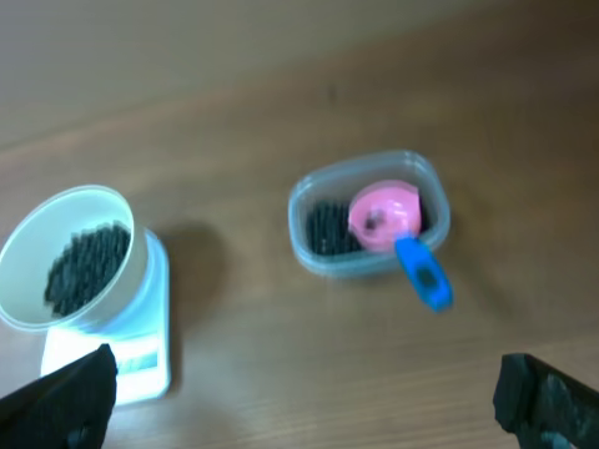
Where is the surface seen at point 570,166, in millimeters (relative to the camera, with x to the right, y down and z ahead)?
(319, -68, 461)

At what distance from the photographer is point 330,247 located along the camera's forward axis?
1.421ft

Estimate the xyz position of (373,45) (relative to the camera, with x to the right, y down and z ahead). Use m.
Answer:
(0.119, -0.286, 0.641)

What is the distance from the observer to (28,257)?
48.1 cm

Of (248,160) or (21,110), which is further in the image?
(21,110)

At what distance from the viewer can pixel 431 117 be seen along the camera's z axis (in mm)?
544

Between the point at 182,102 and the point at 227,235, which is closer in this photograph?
the point at 227,235

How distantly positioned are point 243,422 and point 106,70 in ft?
1.79

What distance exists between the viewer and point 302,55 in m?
0.65

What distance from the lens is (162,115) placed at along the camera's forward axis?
677 mm

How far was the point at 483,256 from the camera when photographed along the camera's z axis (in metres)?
0.43

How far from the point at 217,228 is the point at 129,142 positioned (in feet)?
0.83

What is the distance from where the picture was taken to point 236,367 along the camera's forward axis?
17.36 inches

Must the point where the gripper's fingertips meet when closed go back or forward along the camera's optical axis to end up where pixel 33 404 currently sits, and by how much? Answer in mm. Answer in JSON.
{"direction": "back", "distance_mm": 25}

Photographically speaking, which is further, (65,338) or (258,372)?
(65,338)

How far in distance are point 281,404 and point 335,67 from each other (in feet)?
1.61

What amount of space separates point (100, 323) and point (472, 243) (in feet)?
1.37

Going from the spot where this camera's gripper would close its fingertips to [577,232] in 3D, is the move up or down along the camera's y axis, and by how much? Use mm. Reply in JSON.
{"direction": "up", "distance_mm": 26}

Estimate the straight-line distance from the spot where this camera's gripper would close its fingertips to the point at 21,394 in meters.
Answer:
0.06

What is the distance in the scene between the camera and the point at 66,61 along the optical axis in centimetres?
60.8

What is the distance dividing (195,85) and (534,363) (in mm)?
684

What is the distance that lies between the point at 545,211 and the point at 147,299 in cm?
46.6

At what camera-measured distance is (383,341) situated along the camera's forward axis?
1.369 ft

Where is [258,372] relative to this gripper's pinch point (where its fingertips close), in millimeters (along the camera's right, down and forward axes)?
(-46, 123, 338)

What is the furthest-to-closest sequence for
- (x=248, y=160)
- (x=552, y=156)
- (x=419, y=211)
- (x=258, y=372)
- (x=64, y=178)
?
(x=64, y=178) → (x=248, y=160) → (x=552, y=156) → (x=258, y=372) → (x=419, y=211)

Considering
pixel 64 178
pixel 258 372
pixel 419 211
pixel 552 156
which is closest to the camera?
pixel 419 211

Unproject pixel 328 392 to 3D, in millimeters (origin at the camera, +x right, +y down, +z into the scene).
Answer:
(30, 169, 406)
